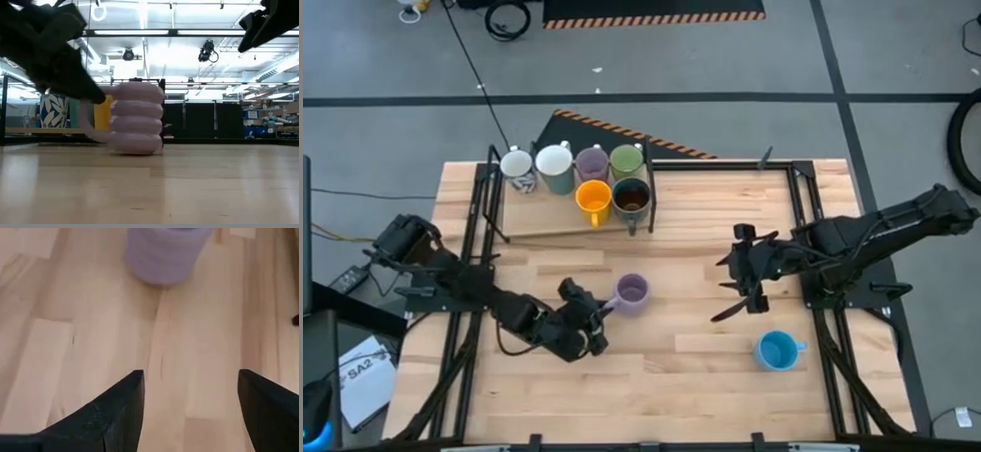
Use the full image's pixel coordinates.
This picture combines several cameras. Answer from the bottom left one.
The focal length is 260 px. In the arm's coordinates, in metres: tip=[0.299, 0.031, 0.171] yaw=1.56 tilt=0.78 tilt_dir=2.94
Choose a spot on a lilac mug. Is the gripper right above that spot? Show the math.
Lilac mug: at (170, 232)
Going straight down, the gripper lands at: (147, 419)
Offset right in the image ~ 0.003 m
Offset up in the image ~ 0.160 m
Image right, in the arm's axes = (cos(yaw), sin(yaw)) = (cos(1.56), sin(1.56)) = (0.011, 1.000)
Image up, in the arm's axes = (-sin(yaw), cos(yaw)) = (-1.000, 0.011)
Move = offset right * image right + offset up * image up = 0.003 * (0.011, 1.000) + 0.160 * (-1.000, 0.011) = (-0.160, 0.005) m
New position = tip + move = (0.299, 0.031) + (-0.160, 0.005) = (0.139, 0.036) m
Length of the move = sqrt((-0.160)**2 + 0.005**2) = 0.160 m
Lined up (within 0.02 m)? 0.160 >= 0.02, so no
